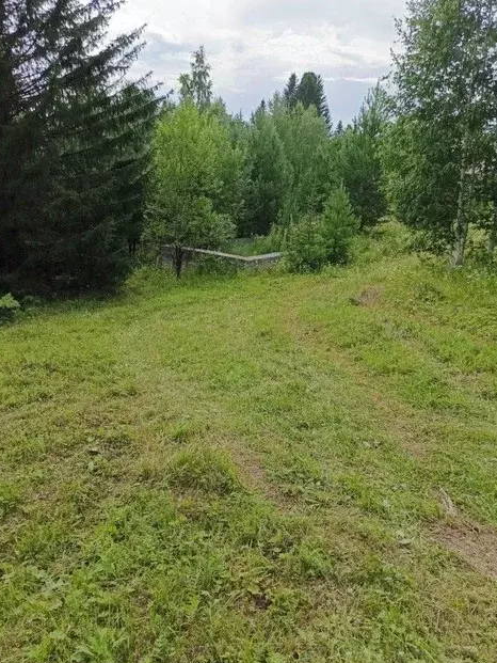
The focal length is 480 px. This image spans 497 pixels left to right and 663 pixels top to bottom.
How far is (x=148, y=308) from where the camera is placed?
29.3ft

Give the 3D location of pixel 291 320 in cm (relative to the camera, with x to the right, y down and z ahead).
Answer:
(68, -16, 770)

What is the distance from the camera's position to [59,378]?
4.82m

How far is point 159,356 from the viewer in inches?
231

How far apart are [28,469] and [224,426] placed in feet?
5.01

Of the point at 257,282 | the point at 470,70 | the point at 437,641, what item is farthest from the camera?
the point at 257,282

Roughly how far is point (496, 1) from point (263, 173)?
11328mm

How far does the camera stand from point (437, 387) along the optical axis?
5.02m

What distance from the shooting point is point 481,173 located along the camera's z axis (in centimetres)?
945

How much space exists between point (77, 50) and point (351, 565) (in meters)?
9.64

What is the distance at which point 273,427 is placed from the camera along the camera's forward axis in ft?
13.2

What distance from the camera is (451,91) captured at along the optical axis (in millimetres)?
9206

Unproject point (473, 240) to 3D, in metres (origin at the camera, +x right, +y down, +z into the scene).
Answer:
(4.54, -1.82, 10.00)

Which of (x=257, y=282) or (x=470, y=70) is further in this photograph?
(x=257, y=282)

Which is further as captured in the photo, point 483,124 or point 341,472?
point 483,124

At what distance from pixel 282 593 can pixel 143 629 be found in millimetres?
694

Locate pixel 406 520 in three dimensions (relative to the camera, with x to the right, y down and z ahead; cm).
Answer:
(99, 119, 298)

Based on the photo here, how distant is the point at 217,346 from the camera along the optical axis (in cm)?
625

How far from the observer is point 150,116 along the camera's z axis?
10.3 meters

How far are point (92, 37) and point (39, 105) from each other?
1877mm

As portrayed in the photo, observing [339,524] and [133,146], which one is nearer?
[339,524]

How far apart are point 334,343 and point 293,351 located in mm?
655

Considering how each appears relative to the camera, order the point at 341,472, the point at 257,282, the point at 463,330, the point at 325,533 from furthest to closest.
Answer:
the point at 257,282 → the point at 463,330 → the point at 341,472 → the point at 325,533
